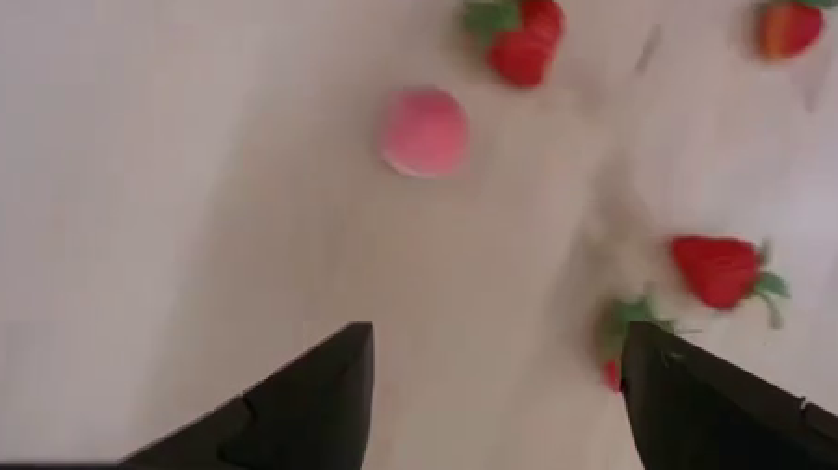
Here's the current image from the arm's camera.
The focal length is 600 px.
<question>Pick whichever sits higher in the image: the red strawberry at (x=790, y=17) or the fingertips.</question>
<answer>the red strawberry at (x=790, y=17)</answer>
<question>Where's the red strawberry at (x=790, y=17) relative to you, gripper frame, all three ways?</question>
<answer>14.4 cm right, 6.0 cm up, 17.6 cm forward</answer>
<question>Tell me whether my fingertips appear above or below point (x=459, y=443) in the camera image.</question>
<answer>above</answer>
